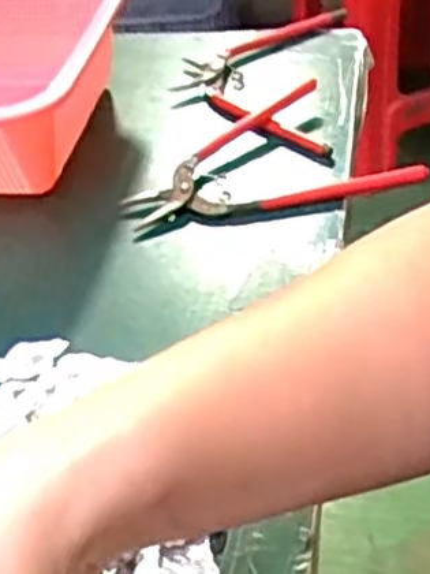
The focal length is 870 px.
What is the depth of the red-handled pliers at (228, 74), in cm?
57.7
